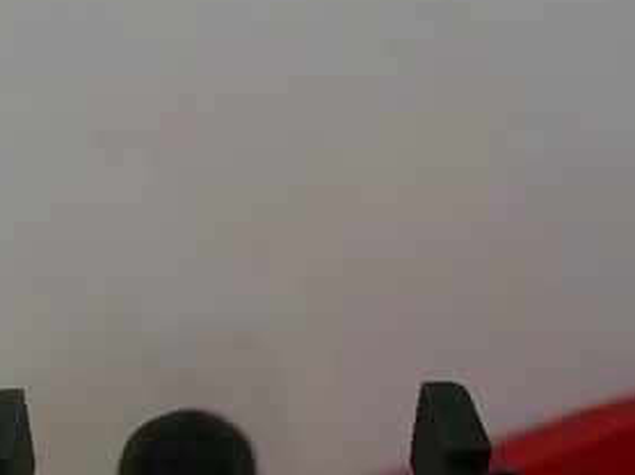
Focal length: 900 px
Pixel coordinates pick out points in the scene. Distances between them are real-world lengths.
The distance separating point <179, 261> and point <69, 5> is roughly 9.3 cm.
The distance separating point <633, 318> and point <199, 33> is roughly 21.5 cm.
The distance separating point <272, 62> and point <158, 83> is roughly 3.5 cm.
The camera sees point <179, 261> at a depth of 30.8 cm.
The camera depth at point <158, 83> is 27.6 cm.
